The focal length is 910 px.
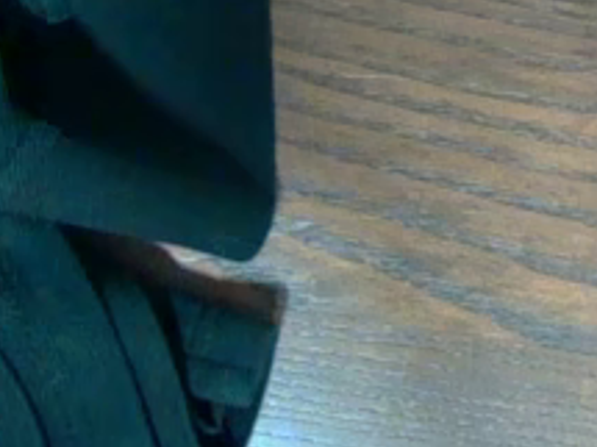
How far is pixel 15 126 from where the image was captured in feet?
0.698

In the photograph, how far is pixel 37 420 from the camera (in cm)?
23.3

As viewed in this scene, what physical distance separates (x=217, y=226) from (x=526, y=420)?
0.103 metres

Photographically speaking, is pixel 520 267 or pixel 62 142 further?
pixel 520 267

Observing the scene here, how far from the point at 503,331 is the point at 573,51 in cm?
8.6

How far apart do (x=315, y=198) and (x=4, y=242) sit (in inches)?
3.26

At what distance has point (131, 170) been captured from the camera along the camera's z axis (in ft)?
0.754

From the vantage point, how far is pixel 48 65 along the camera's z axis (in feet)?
0.788

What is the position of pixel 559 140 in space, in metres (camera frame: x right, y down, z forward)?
(0.078, -0.025, 0.261)

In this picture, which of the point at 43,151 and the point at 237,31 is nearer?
the point at 43,151

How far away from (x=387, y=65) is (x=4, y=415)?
13.6 cm

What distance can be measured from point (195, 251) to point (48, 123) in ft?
0.195

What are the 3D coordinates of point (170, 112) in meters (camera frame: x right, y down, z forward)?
(-0.034, -0.031, 0.250)

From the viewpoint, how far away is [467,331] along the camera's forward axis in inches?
10.24

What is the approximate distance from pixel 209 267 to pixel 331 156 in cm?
4.6

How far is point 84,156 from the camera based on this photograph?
0.730ft

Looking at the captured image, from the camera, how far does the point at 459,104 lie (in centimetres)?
26.2

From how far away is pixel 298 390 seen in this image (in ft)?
0.854

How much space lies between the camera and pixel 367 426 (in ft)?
0.853

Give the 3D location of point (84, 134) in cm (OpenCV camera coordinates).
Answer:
(-5.2, -2.2, 22.9)
